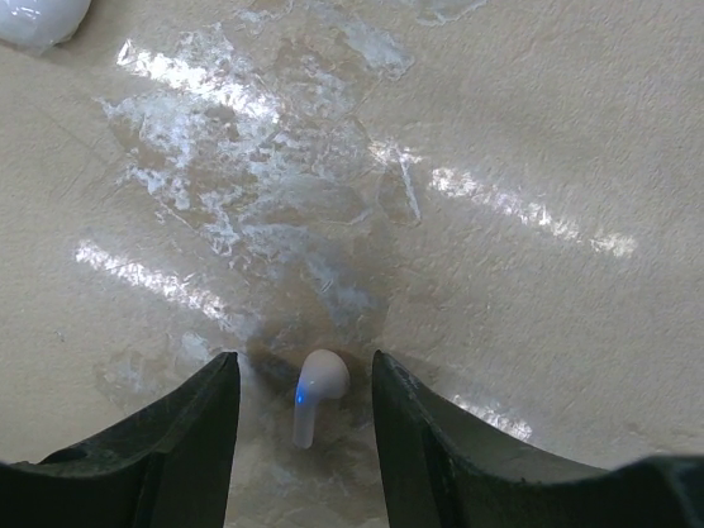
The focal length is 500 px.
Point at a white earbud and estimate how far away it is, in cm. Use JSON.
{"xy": [326, 375], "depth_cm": 14.7}
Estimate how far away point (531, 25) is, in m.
0.132
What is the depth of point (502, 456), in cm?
7.2
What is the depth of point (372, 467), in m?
0.163
